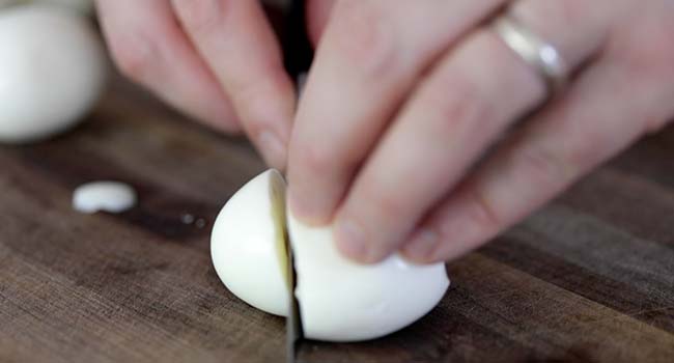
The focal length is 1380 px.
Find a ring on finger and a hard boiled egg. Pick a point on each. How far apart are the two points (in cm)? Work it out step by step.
Ring on finger: pixel (533, 52), depth ~ 29.3 cm
Hard boiled egg: pixel (317, 270), depth ~ 32.8 cm
Gap in the image plane ~ 6.7 cm
Depth gap = 32.8 - 29.3 = 3.5 cm
Total distance = sqrt(gap in the image plane**2 + depth gap**2) = sqrt(6.7**2 + 3.5**2) = 7.6 cm
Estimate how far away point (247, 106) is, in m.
0.386
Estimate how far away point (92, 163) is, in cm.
44.5
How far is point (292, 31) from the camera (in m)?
0.408
